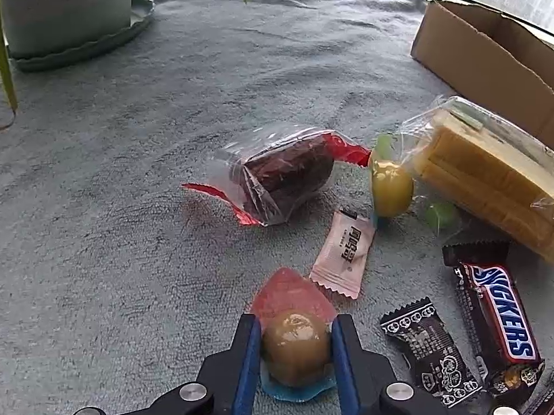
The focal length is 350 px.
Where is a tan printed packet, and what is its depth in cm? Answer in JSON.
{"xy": [339, 265], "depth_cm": 15.0}
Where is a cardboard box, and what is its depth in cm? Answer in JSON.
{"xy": [480, 50], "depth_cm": 22.9}
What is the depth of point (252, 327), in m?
0.108
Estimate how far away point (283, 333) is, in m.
0.109
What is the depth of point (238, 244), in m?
0.152
